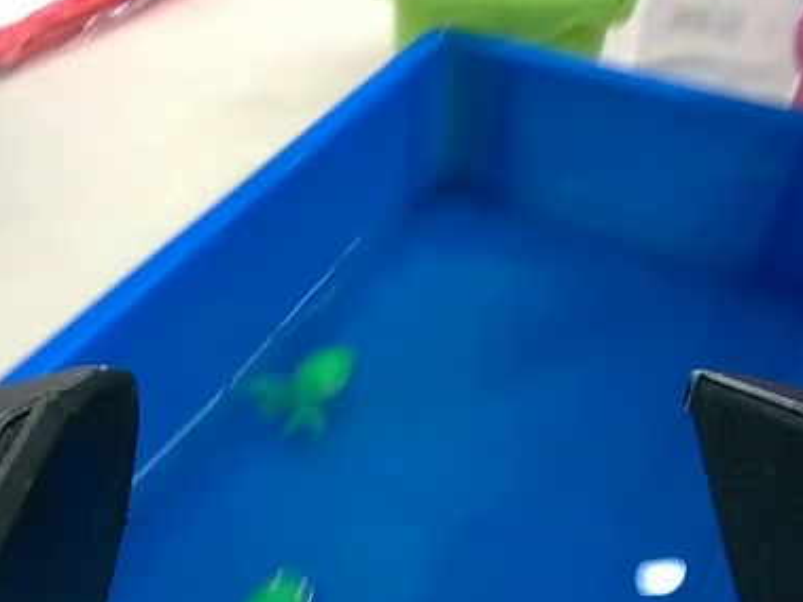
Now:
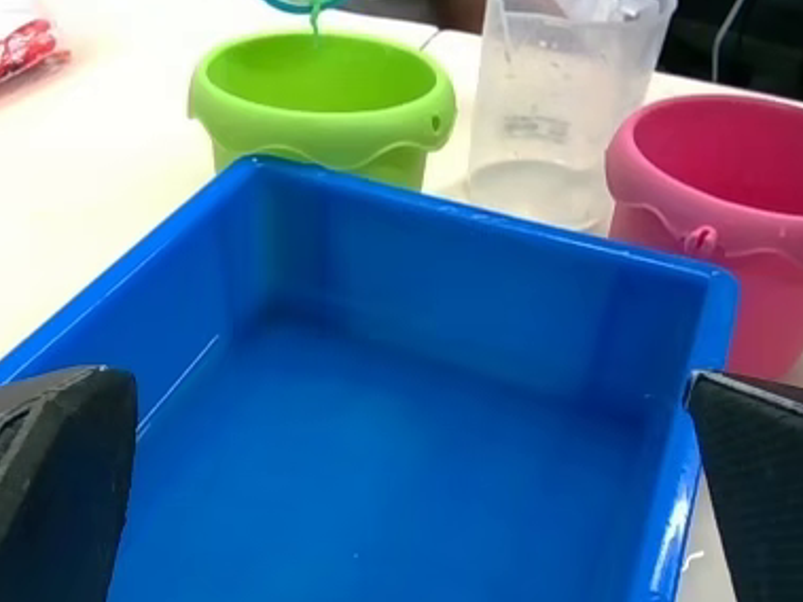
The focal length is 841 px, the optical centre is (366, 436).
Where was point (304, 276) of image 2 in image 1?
[480, 152]
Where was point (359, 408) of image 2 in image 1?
[528, 278]
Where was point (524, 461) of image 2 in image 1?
[691, 332]
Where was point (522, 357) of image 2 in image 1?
[694, 233]
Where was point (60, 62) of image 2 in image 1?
out of view
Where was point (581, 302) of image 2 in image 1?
[762, 175]
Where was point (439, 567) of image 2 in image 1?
[607, 419]
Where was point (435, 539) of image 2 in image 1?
[603, 395]
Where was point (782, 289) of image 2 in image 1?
out of view
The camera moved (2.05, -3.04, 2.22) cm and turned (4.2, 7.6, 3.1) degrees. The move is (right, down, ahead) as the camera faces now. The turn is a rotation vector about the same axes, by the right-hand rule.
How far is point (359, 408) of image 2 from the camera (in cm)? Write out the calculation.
Same point in image 1: (528, 278)
Lens distortion: small
With the camera's turn undone = (528, 278) rotated by (-4.2, -7.6, -3.1) degrees = (407, 338)
Shift in y = 338 - 408 = -70 px
Pixels from centre = 338 - 436 = -98 px
Depth = (focal length * move down - pixels from centre * move ahead) / shift = (841 * (-3.04) - (-98) * 2.22) / (-70) = (-2556.64 - (-217.56)) / (-70) = -2339.08 / (-70) = 33.4 cm
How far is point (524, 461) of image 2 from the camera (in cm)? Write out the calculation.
Same point in image 1: (691, 332)
Lens distortion: small
With the camera's turn undone = (691, 332) rotated by (-4.2, -7.6, -3.1) degrees = (563, 383)
Shift in y = 383 - 461 = -78 px
Pixels from centre = 383 - 436 = -53 px
Depth = (focal length * move down - pixels from centre * move ahead) / shift = (841 * (-3.04) - (-53) * 2.22) / (-78) = (-2556.64 - (-117.66)) / (-78) = -2438.98 / (-78) = 31.3 cm
